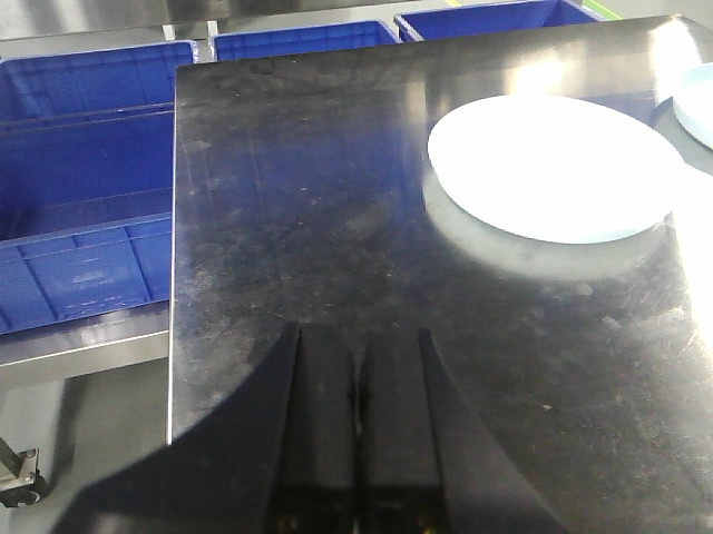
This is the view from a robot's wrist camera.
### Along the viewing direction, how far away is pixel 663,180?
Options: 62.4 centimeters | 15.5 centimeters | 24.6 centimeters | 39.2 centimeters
39.2 centimeters

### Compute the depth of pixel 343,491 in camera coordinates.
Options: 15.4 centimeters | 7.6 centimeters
7.6 centimeters

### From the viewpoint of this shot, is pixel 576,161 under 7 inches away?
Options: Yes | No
No

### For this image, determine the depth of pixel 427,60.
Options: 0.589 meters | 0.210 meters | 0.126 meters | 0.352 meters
0.589 meters

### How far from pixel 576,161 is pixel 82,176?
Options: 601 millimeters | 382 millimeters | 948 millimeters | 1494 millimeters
948 millimeters

